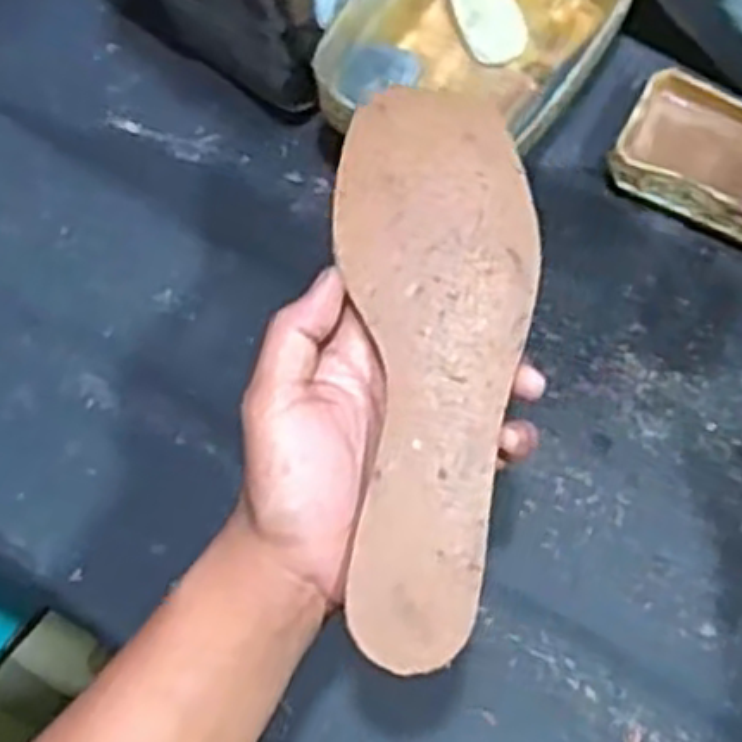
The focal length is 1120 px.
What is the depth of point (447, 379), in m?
0.447
